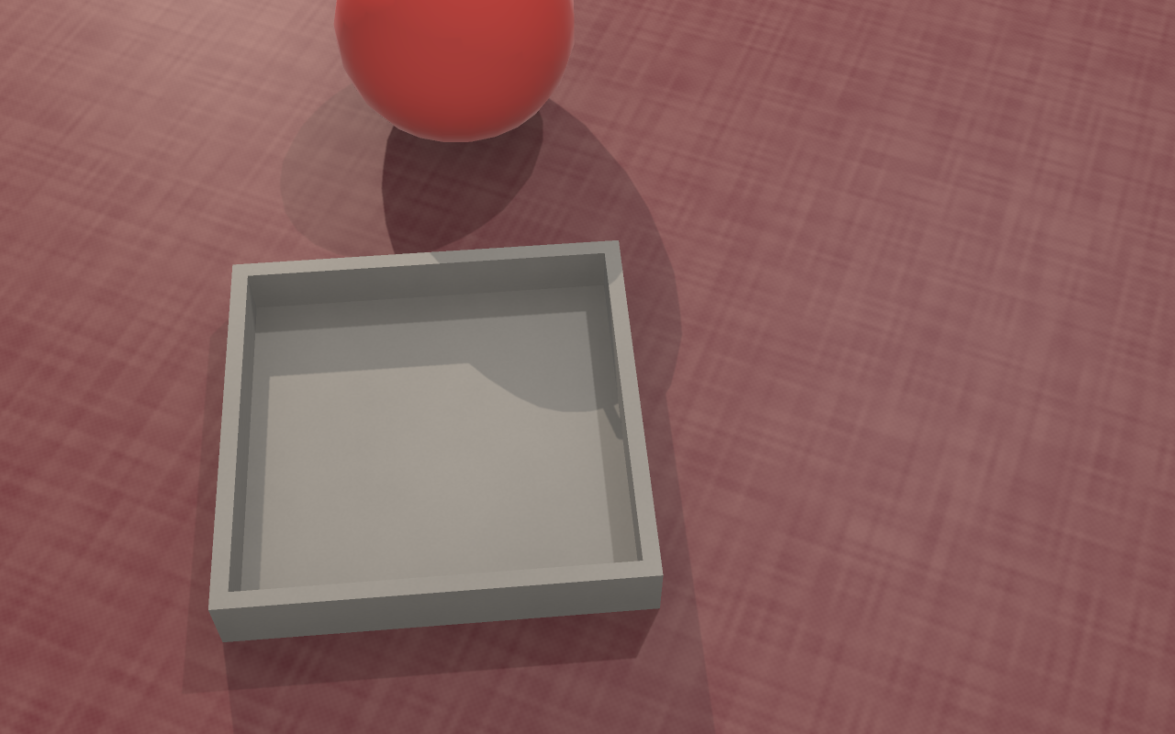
Need depth of the tray seen at x=430, y=444 from the camera.
[1] 691 mm [2] 370 mm [3] 1291 mm
Answer: [2] 370 mm
What's the depth of the surface at x=282, y=550 in this frame?
[1] 352 mm [2] 748 mm
Answer: [1] 352 mm
Give the depth of the surface at x=444, y=321 relative to the camera.
[1] 2781 mm [2] 393 mm [3] 755 mm [4] 1449 mm
Answer: [2] 393 mm
